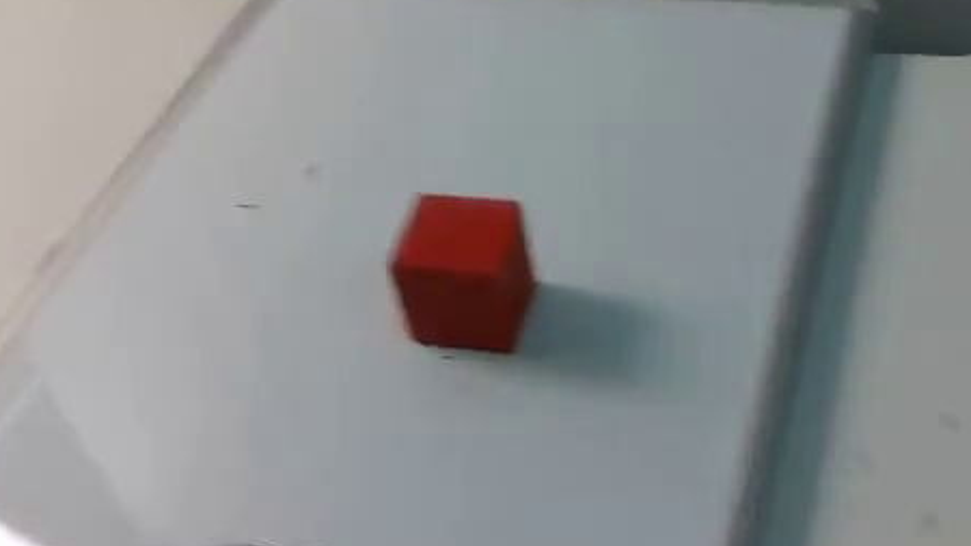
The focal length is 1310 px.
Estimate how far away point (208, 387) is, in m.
0.616
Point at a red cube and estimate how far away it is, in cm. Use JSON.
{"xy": [460, 266], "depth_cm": 56.7}
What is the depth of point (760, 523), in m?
0.521
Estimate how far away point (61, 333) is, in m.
0.661
